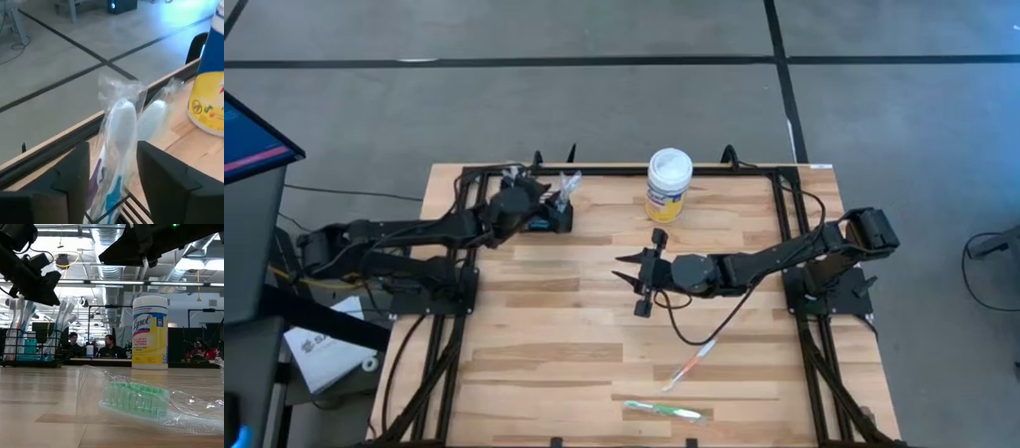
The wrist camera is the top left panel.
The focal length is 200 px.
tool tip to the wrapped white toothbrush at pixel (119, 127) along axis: 3.0 centimetres.
